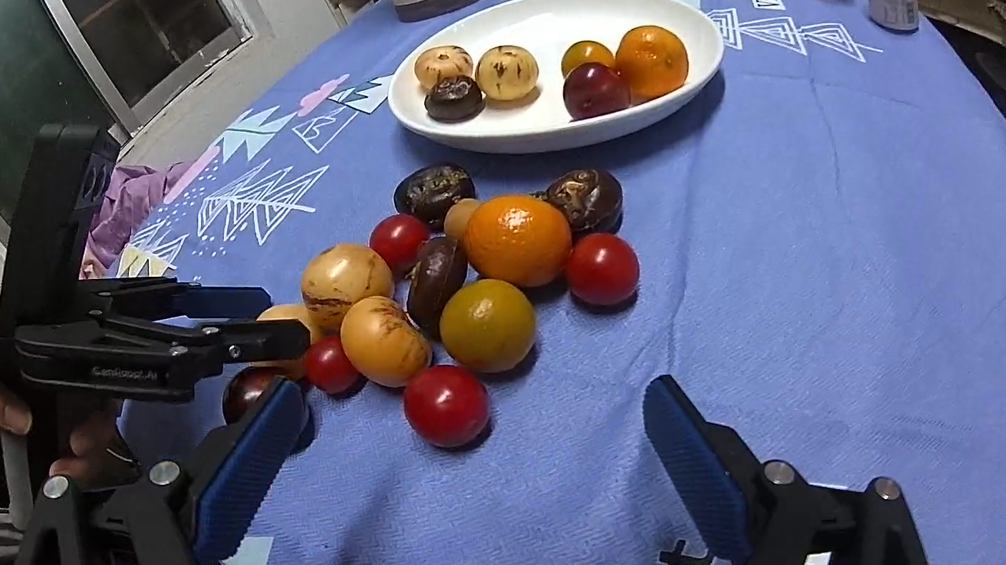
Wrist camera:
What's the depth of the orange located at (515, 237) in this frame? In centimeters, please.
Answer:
17.5 centimeters
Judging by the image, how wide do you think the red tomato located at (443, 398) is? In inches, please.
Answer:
1.2 inches
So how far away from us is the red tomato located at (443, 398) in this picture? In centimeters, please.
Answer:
14.9 centimeters
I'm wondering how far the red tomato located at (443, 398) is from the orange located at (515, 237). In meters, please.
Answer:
0.069 meters
